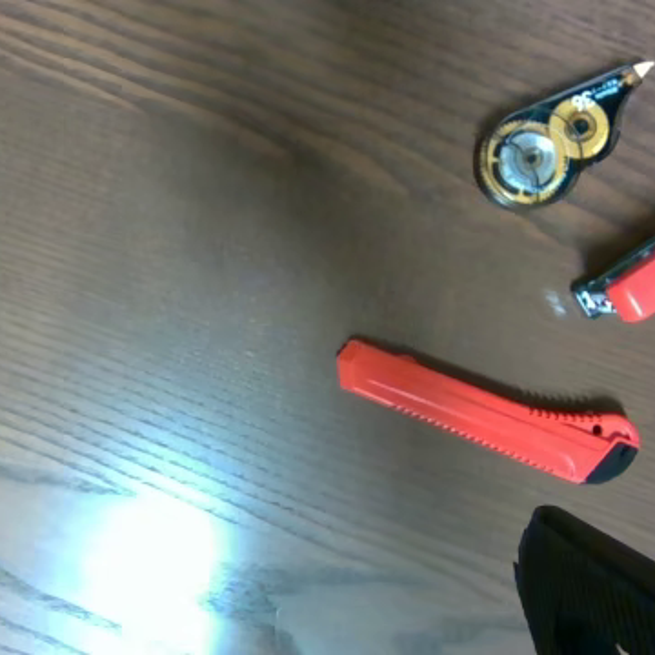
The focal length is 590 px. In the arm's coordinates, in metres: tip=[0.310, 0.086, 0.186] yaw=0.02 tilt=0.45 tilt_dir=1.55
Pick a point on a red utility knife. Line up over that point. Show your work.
Red utility knife: pixel (579, 444)
Where the gripper would land: (232, 394)
Gap right in the image ≈ 0.165 m
Gap up in the image ≈ -0.021 m
Image right, in the arm's axes = (cos(yaw), sin(yaw)) = (cos(0.02), sin(0.02)) = (1.000, 0.020)
Image up, in the arm's axes = (-sin(yaw), cos(yaw)) = (-0.020, 1.000)
Move = gap right * image right + gap up * image up = 0.165 * (1.000, 0.020) + (-0.021) * (-0.020, 1.000) = (0.165, -0.018) m
New position = tip + move = (0.310, 0.086) + (0.165, -0.018) = (0.475, 0.068) m
Length of the move = sqrt(0.165^2 + (-0.018)^2) = 0.166 m
Lined up before moving (within 0.02 m)? 0.166 >= 0.02, so no
